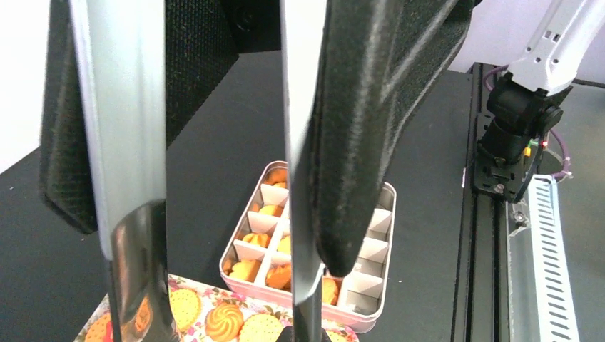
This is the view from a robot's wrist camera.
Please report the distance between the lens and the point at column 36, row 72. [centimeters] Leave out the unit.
53.6
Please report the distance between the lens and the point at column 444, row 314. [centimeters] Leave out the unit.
35.8
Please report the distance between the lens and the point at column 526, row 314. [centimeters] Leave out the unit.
35.4
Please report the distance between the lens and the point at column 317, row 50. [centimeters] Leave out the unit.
4.8
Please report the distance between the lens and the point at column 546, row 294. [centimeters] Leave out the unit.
36.9
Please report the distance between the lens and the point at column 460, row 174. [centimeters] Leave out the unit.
50.2
